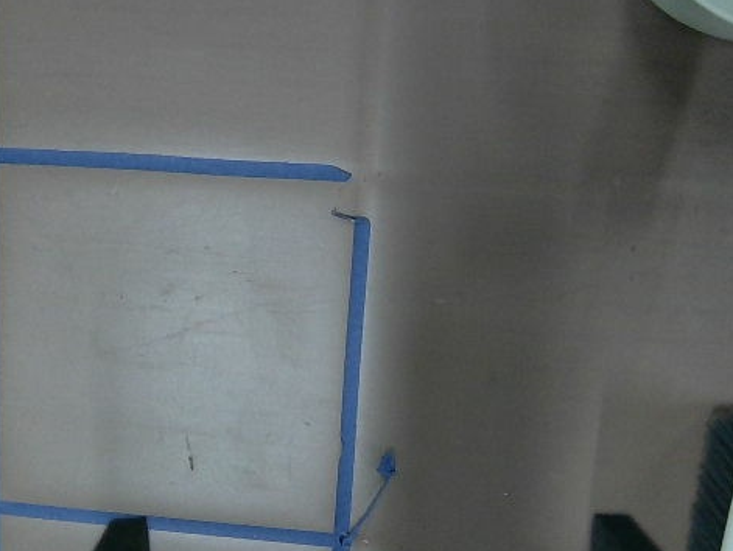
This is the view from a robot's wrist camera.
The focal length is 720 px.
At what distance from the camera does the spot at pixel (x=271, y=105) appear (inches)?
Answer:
17.0 in
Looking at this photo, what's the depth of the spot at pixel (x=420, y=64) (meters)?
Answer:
0.427 m
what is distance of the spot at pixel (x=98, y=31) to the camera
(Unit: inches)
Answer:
16.9 in
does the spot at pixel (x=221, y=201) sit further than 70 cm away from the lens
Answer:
no
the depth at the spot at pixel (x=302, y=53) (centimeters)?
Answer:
42.8 cm
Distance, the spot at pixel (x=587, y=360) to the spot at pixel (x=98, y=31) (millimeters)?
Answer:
359 mm
